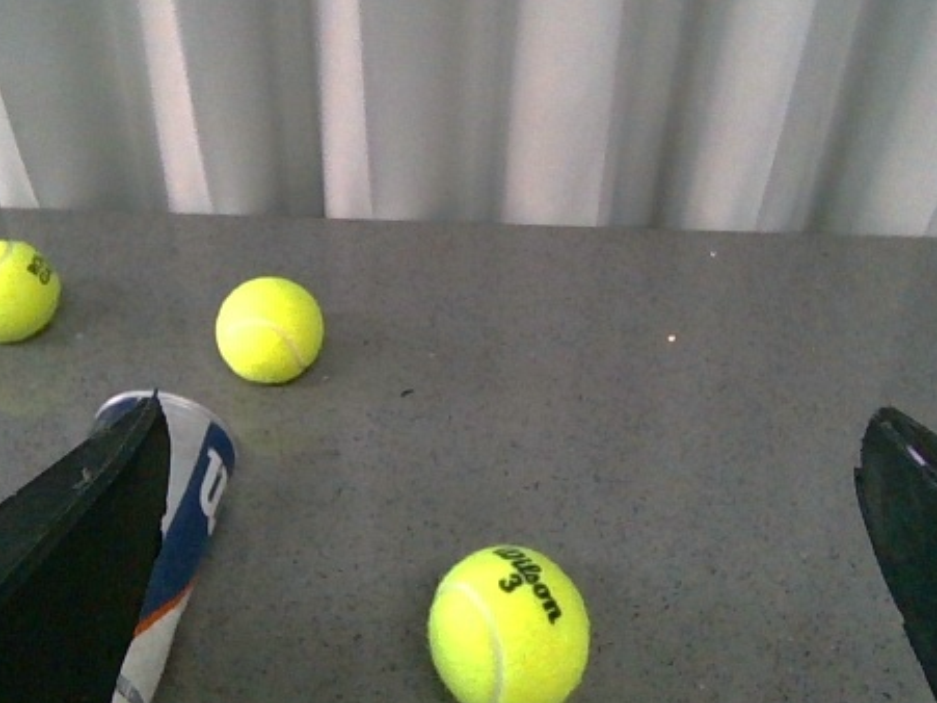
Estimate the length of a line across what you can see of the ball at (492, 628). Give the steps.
Actual size ≈ 6.7 cm
Edge pixels: (428, 614), (588, 651)
Size in pixels = √((588 - 428)² + (651 - 614)²) = 164 px
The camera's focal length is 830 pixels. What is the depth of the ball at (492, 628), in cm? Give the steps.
Distance from the camera = focal length × actual size / size in pixels = 830 × 6.7 / 164 = 33.9 cm
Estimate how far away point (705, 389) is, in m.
0.536
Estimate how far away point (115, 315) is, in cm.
60.0
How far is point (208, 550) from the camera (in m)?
0.422
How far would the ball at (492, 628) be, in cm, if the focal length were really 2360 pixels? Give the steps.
Distance from the camera = focal length × actual size / size in pixels = 2360 × 6.7 / 164 = 96.4 cm
